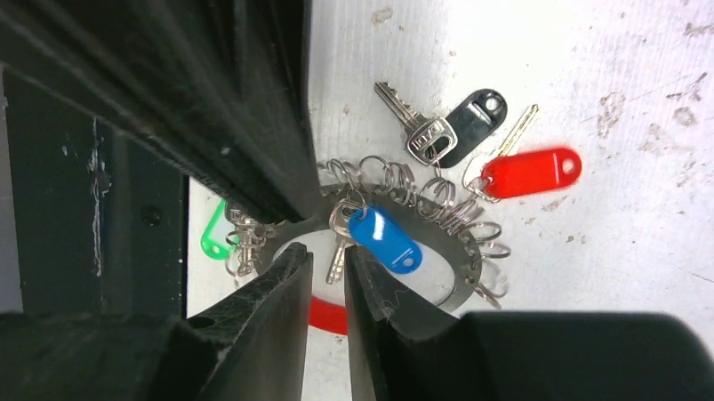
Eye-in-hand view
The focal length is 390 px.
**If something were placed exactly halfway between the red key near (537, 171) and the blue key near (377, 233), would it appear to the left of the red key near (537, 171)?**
Yes

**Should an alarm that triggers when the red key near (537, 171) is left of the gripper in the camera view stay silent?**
Yes

